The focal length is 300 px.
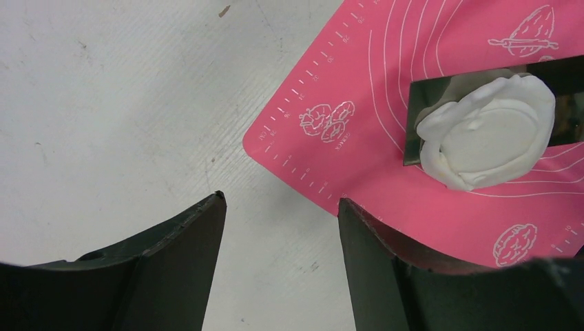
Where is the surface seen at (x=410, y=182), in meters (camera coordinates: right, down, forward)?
(0.104, 0.011, 0.256)

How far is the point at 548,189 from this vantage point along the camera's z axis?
25.3cm

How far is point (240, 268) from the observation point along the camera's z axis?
0.272 metres

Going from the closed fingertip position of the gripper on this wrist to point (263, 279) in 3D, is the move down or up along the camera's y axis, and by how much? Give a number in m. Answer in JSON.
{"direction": "down", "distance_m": 0.084}

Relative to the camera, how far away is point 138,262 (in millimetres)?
70

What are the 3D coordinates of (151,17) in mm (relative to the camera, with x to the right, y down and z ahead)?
(-116, -126, 245)

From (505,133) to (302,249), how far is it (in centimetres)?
18.0

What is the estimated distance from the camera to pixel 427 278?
52 millimetres

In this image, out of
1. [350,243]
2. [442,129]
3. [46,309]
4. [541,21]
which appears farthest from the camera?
[541,21]

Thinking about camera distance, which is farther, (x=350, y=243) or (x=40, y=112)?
(x=40, y=112)

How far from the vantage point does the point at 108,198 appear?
0.267 metres

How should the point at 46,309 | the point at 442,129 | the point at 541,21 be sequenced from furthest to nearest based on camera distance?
the point at 541,21 → the point at 442,129 → the point at 46,309

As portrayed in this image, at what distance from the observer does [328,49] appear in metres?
0.244

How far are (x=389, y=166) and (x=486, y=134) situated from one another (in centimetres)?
7.5

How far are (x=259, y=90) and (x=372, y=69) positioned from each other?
0.312 feet

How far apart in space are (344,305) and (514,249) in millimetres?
159

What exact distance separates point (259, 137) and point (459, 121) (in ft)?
0.499

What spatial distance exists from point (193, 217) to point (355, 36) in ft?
0.665

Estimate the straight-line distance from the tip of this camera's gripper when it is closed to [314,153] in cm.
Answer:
11.4

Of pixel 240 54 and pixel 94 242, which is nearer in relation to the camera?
pixel 240 54

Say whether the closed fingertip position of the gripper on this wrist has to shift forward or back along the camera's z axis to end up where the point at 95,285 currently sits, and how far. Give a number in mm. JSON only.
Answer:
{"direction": "back", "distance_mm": 96}

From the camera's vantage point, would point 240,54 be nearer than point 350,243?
No

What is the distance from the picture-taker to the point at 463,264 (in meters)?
0.076

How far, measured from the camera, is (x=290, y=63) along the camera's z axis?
0.810 ft

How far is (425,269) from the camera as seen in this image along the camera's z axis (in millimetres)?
63

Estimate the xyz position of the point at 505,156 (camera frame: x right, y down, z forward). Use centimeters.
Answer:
(15.5, -0.9, 21.2)

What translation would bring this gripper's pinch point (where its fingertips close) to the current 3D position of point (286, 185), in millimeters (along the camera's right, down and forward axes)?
(1, -3, 111)
